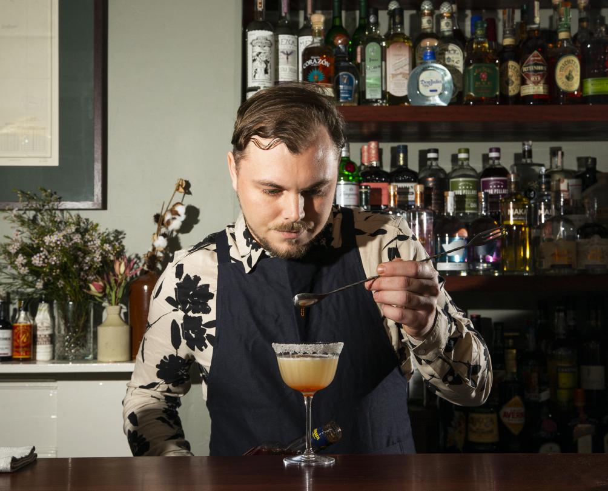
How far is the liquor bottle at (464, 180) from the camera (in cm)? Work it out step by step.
Opposite edges: (464, 147), (464, 221)
Actual size: about 23.1 cm
Size in the image = 221 - 147 = 74 px
Focal length: about 670 px
Distance = focal length * actual size / size in the image = 670 * 23.1 / 74 = 209.1 cm
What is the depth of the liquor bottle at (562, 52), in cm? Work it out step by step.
Opposite edges: (565, 1), (565, 104)
Actual size: about 31.8 cm
Size in the image = 104 - 1 = 103 px
Distance = focal length * actual size / size in the image = 670 * 31.8 / 103 = 206.9 cm
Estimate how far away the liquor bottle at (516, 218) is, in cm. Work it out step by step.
Opposite edges: (515, 174), (516, 273)
Actual size: about 30.7 cm
Size in the image = sqrt((516 - 515)^2 + (273 - 174)^2) = 99 px
Distance = focal length * actual size / size in the image = 670 * 30.7 / 99 = 207.8 cm
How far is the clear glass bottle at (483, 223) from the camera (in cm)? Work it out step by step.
Opposite edges: (484, 192), (484, 273)
Actual size: about 25.2 cm
Size in the image = 273 - 192 = 81 px
Distance = focal length * actual size / size in the image = 670 * 25.2 / 81 = 208.4 cm
